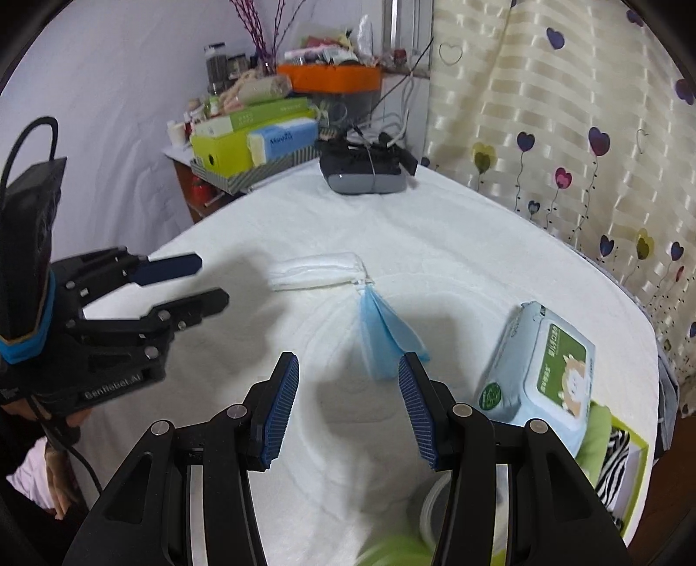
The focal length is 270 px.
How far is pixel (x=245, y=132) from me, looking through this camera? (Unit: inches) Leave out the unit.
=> 17.3
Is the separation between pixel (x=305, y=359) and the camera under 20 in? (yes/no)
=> Yes.
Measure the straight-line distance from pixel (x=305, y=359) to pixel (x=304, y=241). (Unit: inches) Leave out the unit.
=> 6.4
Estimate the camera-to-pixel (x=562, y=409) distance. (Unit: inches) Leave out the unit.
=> 4.9
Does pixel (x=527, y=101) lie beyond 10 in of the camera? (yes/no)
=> Yes.
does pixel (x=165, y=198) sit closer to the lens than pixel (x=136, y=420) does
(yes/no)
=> No.
